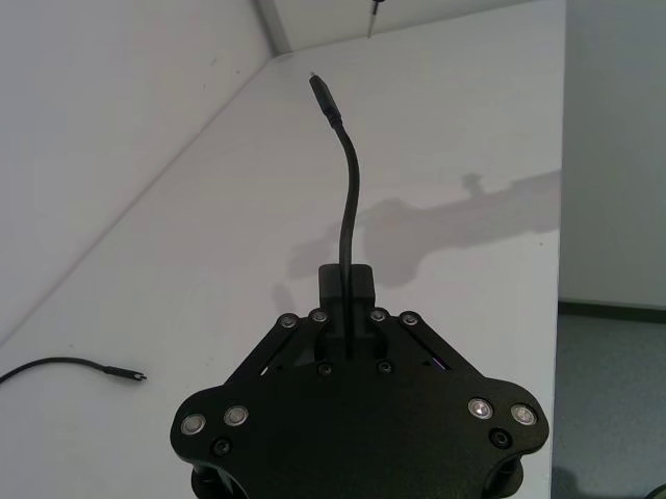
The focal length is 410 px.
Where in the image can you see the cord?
[353, 178]

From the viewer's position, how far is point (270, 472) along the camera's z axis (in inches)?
3.55

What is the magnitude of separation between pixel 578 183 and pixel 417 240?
745mm

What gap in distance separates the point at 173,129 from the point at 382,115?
1.214 feet

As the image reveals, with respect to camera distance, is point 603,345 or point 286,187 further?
point 603,345

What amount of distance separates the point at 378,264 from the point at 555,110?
27.7 centimetres

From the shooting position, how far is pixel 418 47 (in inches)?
26.93

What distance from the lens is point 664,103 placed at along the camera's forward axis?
2.478 feet

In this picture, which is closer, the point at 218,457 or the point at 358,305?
the point at 218,457

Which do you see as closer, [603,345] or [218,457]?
[218,457]

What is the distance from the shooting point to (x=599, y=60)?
74.1 centimetres

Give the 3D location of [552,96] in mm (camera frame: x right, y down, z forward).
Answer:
(252, -178, 465)

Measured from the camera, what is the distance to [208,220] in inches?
19.03

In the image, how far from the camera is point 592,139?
839 mm

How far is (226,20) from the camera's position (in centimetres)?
81.8

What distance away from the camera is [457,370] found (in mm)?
133

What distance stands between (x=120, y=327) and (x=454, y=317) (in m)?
0.305

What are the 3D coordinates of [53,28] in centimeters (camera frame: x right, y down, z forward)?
(-33.9, -27.1, 49.3)
